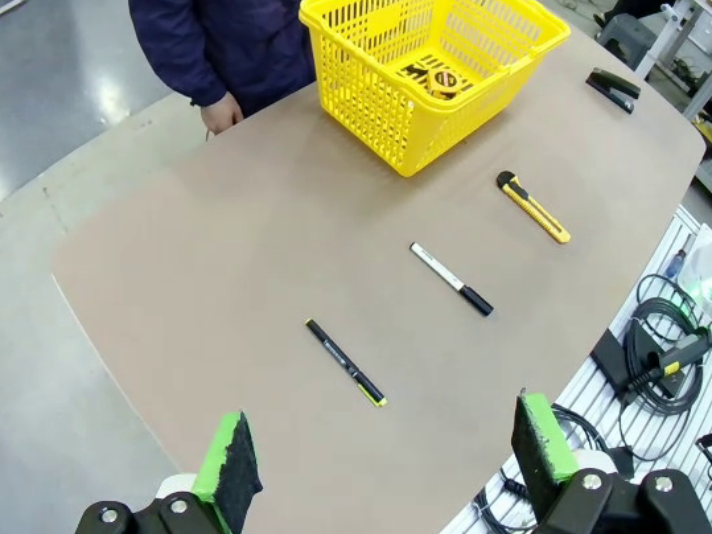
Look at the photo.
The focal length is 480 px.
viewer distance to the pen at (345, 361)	54.6 centimeters
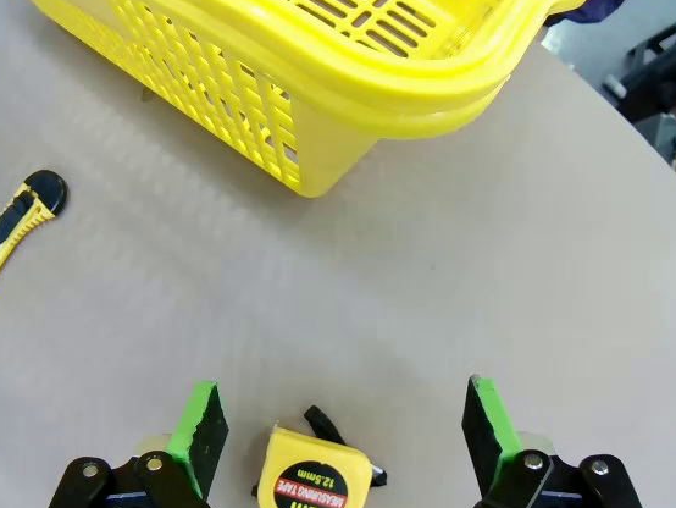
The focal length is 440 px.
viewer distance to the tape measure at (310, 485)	21.3 centimeters
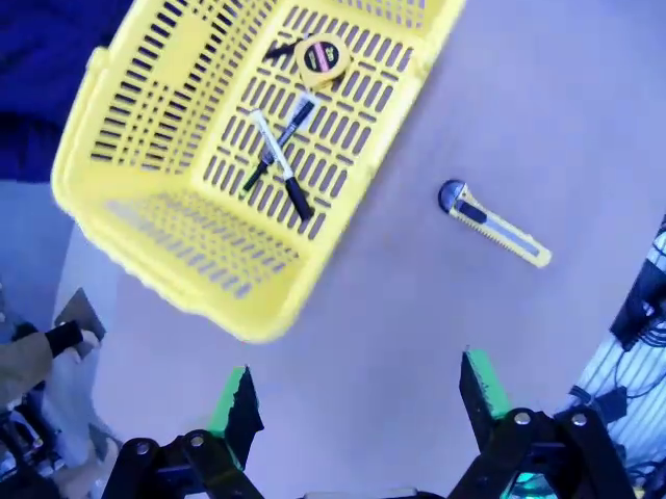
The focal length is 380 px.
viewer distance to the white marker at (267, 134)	39.3 centimeters
